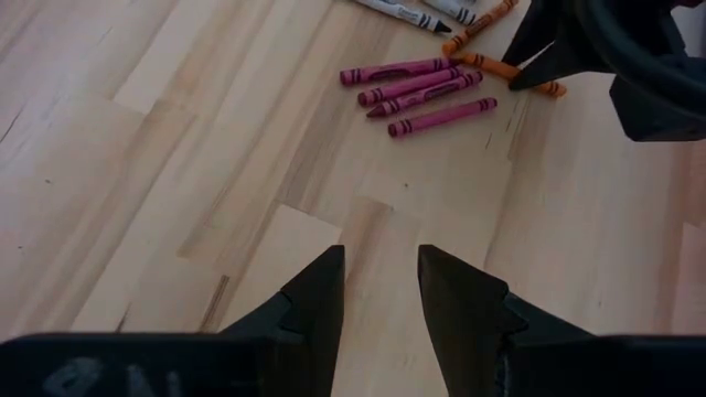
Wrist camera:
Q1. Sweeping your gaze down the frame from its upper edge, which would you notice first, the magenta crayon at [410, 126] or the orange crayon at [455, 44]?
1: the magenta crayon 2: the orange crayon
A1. 2

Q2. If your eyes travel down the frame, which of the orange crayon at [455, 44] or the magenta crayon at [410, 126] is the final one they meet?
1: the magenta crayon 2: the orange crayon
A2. 1

